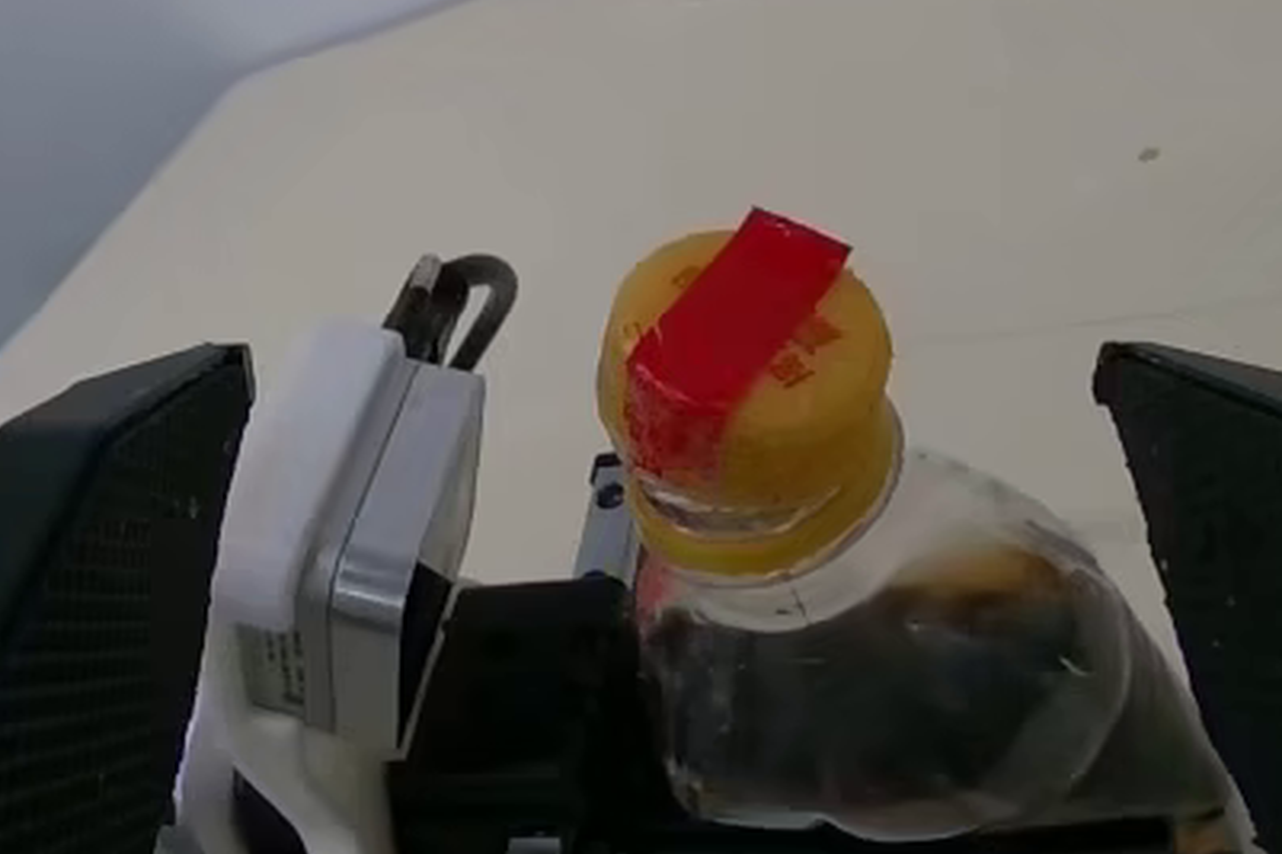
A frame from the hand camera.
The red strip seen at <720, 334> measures 1.0 centimetres across.
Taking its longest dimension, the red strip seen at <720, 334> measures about 2.8 centimetres.
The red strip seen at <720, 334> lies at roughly 11.5 centimetres from the camera.
